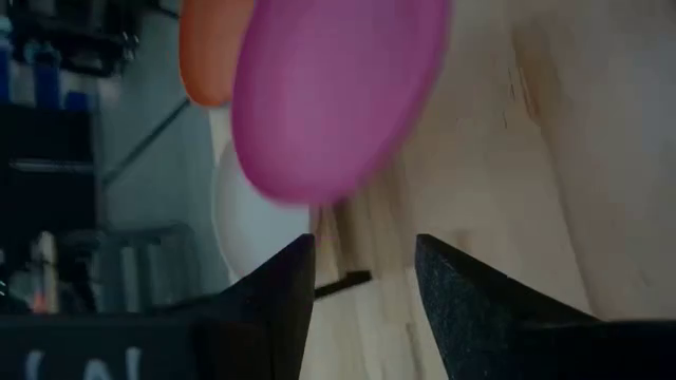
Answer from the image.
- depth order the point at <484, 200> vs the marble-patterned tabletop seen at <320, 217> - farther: can't see any marble-patterned tabletop
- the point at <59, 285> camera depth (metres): 2.35
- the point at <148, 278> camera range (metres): 2.38
